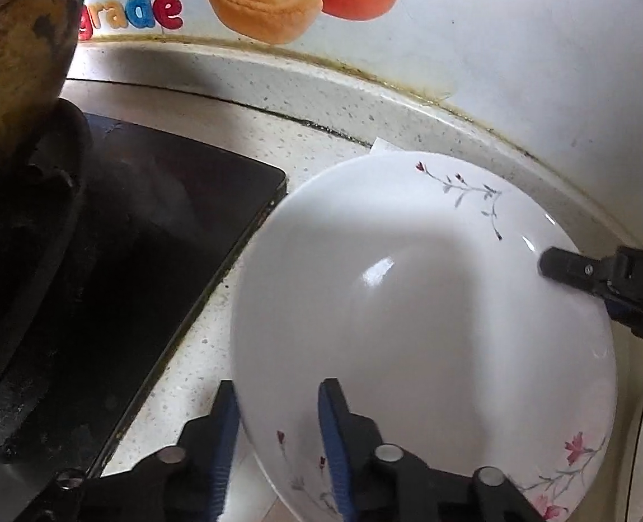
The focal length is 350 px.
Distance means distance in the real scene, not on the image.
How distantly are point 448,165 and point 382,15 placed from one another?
0.110 m

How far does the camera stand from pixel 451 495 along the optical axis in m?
0.063

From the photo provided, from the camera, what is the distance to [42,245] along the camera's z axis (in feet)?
0.362

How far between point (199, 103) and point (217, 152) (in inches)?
2.84

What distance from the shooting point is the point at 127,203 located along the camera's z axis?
7.62 inches

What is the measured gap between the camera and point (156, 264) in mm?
177

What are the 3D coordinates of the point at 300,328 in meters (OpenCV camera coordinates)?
(-0.009, 0.030, 0.149)

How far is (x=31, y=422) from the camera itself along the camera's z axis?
0.118 meters

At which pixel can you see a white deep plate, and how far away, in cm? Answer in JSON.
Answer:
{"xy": [415, 310], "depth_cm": 17.8}

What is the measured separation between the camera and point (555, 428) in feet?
0.467

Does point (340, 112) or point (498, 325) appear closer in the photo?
point (498, 325)

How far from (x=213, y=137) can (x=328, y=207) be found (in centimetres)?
12.6

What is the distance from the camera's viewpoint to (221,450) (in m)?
0.076

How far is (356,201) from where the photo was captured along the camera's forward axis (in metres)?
0.175

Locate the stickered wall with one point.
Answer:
(498, 31)

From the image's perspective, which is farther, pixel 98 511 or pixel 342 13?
pixel 342 13

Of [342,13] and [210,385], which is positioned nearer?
[210,385]

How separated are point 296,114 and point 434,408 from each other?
0.751 feet

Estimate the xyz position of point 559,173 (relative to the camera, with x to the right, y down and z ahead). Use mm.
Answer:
(181, -71, 208)
